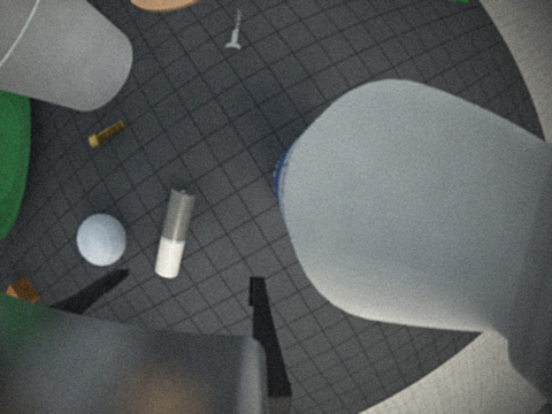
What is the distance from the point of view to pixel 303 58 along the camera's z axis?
0.18 metres

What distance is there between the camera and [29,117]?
15.0 cm

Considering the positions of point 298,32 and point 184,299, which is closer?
point 298,32

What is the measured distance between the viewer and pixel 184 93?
0.18 m

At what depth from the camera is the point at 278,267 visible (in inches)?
7.87

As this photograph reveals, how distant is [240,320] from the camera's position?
20.5 cm

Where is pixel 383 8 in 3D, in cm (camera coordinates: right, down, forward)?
(9.9, -17.3, 17.4)

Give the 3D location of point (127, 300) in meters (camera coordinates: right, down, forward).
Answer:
(-0.132, 0.085, 0.200)

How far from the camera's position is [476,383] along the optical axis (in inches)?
46.81

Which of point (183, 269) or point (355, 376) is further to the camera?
point (355, 376)

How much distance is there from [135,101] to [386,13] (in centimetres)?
22.9

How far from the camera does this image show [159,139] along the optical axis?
183 mm

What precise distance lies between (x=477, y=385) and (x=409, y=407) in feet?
2.02

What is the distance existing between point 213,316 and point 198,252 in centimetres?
5.8

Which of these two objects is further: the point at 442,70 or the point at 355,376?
the point at 355,376

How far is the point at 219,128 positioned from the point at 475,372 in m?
2.06

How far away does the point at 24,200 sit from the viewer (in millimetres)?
183

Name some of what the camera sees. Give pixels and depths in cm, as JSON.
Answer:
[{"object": "battery", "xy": [174, 232], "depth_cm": 17.5}, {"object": "bottle", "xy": [461, 228], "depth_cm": 2.5}, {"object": "bolt", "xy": [106, 135], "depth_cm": 17.2}, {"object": "cube", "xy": [23, 290], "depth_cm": 18.0}, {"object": "mug", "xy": [50, 52], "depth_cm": 8.9}, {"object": "ball", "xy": [101, 239], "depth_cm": 15.6}]
